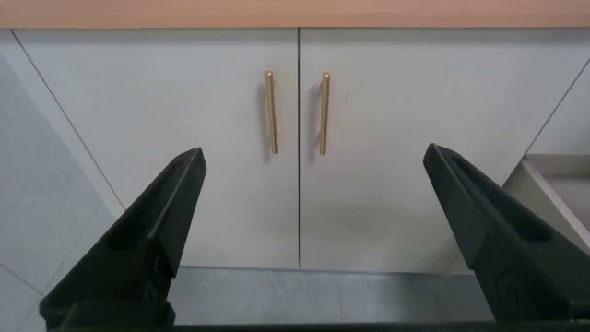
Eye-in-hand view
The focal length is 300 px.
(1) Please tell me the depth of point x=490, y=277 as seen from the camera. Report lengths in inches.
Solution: 3.5
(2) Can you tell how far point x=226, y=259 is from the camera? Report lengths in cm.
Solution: 76.4
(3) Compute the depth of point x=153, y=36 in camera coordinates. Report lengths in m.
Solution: 0.378
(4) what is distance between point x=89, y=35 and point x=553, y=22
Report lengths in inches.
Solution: 22.3
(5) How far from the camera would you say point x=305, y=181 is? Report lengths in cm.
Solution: 56.3
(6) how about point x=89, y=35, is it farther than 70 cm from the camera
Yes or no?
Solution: No
